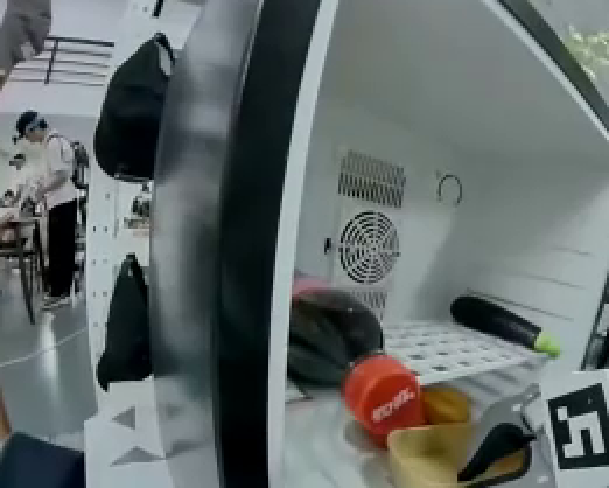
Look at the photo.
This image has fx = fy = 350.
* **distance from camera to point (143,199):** 72.6 cm
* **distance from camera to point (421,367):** 25.9 cm
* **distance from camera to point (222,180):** 12.8 cm
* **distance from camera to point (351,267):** 39.8 cm
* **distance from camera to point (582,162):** 33.1 cm
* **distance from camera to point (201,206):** 15.3 cm
